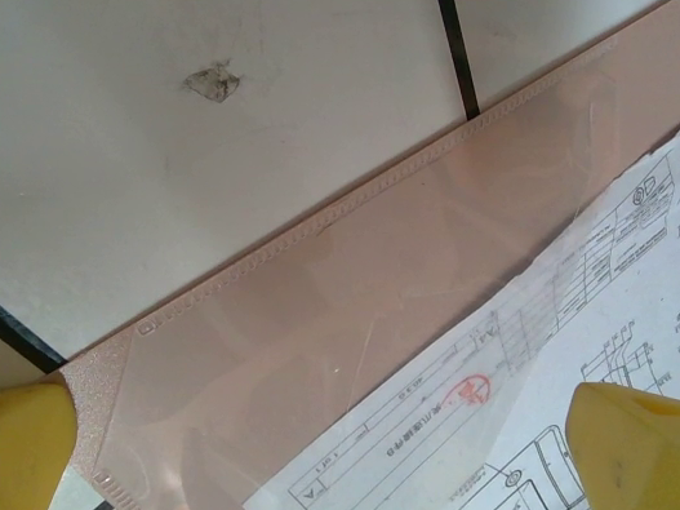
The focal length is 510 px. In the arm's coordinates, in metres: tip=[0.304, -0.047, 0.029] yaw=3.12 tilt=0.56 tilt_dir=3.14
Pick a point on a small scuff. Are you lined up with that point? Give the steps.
Small scuff: at (214, 83)
Going straight down, the gripper lands at: (258, 338)
Offset right in the image: about -0.005 m
Offset up in the image: about 0.055 m
Image right, in the arm's axes = (cos(yaw), sin(yaw)) = (cos(3.12), sin(3.12)) = (-1.000, 0.022)
Image up, in the arm's axes = (-sin(yaw), cos(yaw)) = (-0.022, -1.000)
Move = offset right * image right + offset up * image up = -0.005 * (-1.000, 0.022) + 0.055 * (-0.022, -1.000) = (0.004, -0.055) m
Target = tip + move = (0.304, -0.047) + (0.004, -0.055) = (0.308, -0.102) m
Length of the move = sqrt(0.004^2 + (-0.055)^2) = 0.055 m
Lined up (within 0.02 m)? 0.055 >= 0.02, so no
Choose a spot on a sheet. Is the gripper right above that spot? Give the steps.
Sheet: at (618, 305)
Going straight down, the gripper lands at: (258, 338)
Offset right in the image: about 0.149 m
Offset up in the image: about -0.044 m (measured in the arm's xy plane; from this camera angle, the point appears above the landing spot)
Image right, in the arm's axes = (cos(yaw), sin(yaw)) = (cos(3.12), sin(3.12)) = (-1.000, 0.022)
Image up, in the arm's axes = (-sin(yaw), cos(yaw)) = (-0.022, -1.000)
Move = offset right * image right + offset up * image up = 0.149 * (-1.000, 0.022) + (-0.044) * (-0.022, -1.000) = (-0.148, 0.047) m
Target = tip + move = (0.304, -0.047) + (-0.148, 0.047) = (0.156, 0.000) m
Length of the move = sqrt((-0.148)^2 + 0.047^2) = 0.155 m
Lined up (within 0.02 m)? 0.155 >= 0.02, so no
